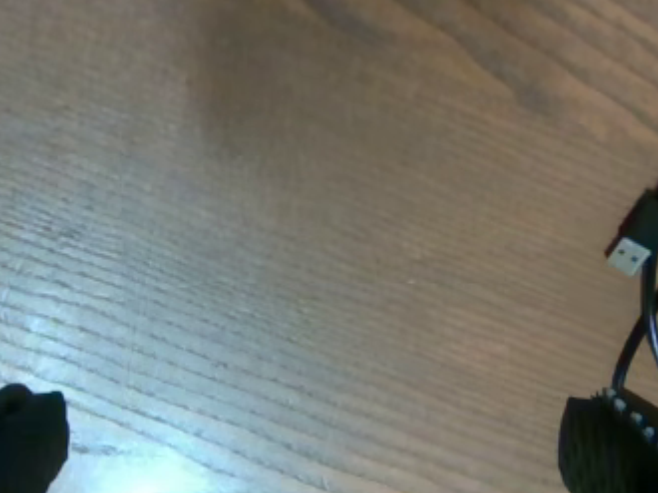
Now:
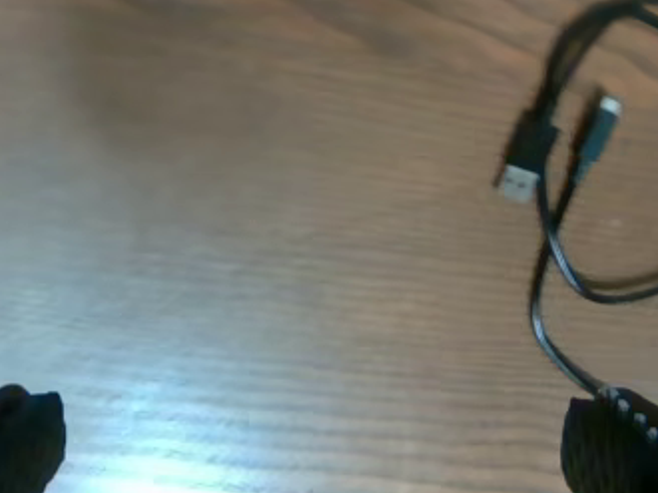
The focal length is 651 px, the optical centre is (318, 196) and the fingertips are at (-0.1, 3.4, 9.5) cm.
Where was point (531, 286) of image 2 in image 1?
[620, 358]
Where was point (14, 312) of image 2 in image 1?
[156, 262]
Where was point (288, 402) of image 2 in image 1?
[371, 410]
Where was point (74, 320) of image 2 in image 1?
[204, 283]
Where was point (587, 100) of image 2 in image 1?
out of view
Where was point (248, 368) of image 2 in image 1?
[343, 369]
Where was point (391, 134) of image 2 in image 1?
[522, 183]
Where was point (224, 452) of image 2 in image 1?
[303, 441]
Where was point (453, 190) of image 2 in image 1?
[566, 248]
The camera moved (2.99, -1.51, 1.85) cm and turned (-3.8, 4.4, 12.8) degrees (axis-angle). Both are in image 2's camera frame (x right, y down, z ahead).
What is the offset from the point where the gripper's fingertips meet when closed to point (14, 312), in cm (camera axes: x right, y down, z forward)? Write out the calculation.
Match in image 1: (156, 262)
Lens distortion: small
Corrected for the turn = (156, 262) rotated by (3.8, -4.4, -12.8) degrees = (118, 260)
Disparity in x = 118 - 14 = 104 px
Pixels from centre = 118 - 318 = -200 px
Depth = (focal length × move right - pixels from centre × move ahead) / disparity = (651 × 2.99 - (-200) × 1.85) / 104 = (1946.49 - (-370)) / 104 = 2316.49 / 104 = 22.3 cm
Right of the camera = (x - centre x) × depth / focal length = (14 - 318) × 22.3 / 651 = -10.4 cm
Down from the camera = (y - centre y) × depth / focal length = (312 - 196) × 22.3 / 651 = 4.0 cm
Offset = (right, down, depth) - fingertips = (-10.4, 4.0, 22.3) - (-0.1, 3.4, 9.5) = (-10.3, 0.6, 12.8) cm
Is that point where the fingertips would close? no
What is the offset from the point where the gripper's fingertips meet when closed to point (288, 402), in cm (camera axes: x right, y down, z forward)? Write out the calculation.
Match in image 1: (371, 410)
Lens distortion: small
Corrected for the turn = (371, 410) rotated by (3.8, -4.4, -12.8) degrees = (361, 351)
Disparity in x = 361 - 288 = 73 px
Pixels from centre = 361 - 318 = 43 px
Depth = (focal length × move right - pixels from centre × move ahead) / disparity = (651 × 2.99 - 43 × 1.85) / 73 = (1946.49 - 79.55) / 73 = 1866.94 / 73 = 25.6 cm
Right of the camera = (x - centre x) × depth / focal length = (288 - 318) × 25.6 / 651 = -1.2 cm
Down from the camera = (y - centre y) × depth / focal length = (402 - 196) × 25.6 / 651 = 8.1 cm
Offset = (right, down, depth) - fingertips = (-1.2, 8.1, 25.6) - (-0.1, 3.4, 9.5) = (-1.1, 4.7, 16.1) cm
Is that point where the fingertips would close? no
